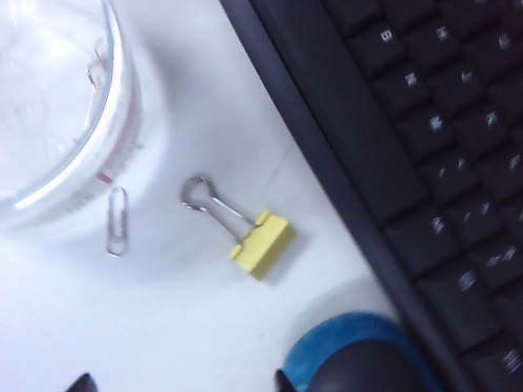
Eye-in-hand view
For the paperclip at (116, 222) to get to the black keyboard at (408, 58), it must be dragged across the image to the right.
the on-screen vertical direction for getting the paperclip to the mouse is down
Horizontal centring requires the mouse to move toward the left.
